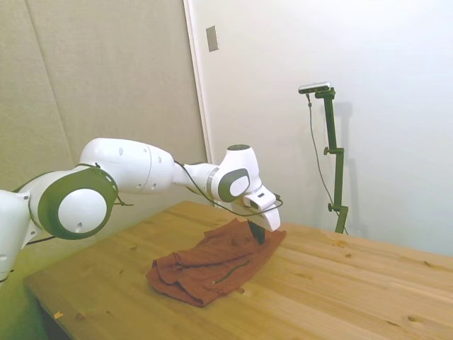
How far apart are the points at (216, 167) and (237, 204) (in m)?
0.20
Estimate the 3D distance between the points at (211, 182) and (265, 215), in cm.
18.4
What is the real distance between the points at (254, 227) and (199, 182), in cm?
26.4
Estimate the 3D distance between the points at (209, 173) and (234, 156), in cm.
8.0
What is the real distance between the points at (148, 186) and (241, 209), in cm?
41.1
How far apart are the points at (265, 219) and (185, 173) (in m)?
0.27
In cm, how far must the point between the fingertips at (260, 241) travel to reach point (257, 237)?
1.7
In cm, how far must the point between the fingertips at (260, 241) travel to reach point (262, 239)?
2.9
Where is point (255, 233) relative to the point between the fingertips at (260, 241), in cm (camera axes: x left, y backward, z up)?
1.7, 0.8, 2.8
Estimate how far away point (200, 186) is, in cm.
77.0
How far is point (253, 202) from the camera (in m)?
0.79
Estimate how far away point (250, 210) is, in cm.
85.8
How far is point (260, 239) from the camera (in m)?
0.90
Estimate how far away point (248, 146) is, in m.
0.78
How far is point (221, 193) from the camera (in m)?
0.72
